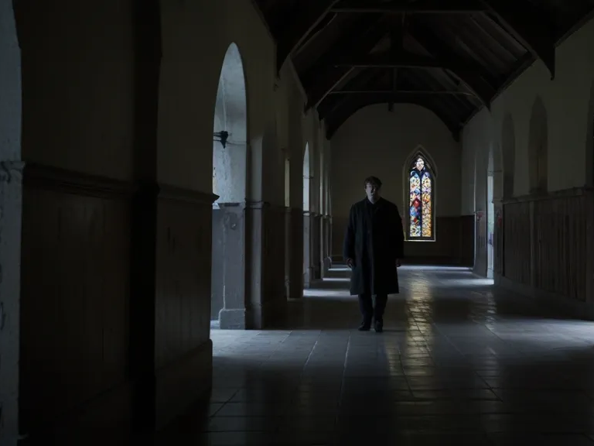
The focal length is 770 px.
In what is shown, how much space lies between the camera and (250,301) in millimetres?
8404

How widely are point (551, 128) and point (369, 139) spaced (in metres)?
13.4

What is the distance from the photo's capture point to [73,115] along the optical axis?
3209mm

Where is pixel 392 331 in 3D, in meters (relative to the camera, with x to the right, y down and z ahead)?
(1.00, 1.13, 8.05)

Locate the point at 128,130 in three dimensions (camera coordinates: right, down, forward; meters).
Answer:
(-0.87, -0.47, 3.99)

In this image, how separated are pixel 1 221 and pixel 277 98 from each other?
8120 millimetres

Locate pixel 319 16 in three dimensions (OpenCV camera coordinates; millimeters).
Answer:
(291, -2716, 10199)

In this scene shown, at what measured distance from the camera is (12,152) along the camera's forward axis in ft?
9.01

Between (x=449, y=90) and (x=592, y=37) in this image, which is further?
(x=449, y=90)

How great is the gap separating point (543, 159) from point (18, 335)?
418 inches

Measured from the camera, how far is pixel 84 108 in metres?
3.36

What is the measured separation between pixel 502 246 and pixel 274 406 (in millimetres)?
10730

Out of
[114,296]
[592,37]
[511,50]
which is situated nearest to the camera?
[114,296]

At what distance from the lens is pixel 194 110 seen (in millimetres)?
5020

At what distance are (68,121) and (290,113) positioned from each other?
961 cm

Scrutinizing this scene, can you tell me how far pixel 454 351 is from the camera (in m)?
6.69

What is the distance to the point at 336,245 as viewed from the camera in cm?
2435

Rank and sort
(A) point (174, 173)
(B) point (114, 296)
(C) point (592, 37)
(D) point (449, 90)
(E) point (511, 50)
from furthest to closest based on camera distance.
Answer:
(D) point (449, 90) → (E) point (511, 50) → (C) point (592, 37) → (A) point (174, 173) → (B) point (114, 296)

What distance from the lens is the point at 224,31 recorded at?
20.1ft

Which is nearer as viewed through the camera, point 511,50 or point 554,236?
point 554,236

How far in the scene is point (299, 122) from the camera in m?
13.6

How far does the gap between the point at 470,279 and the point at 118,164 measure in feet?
45.4
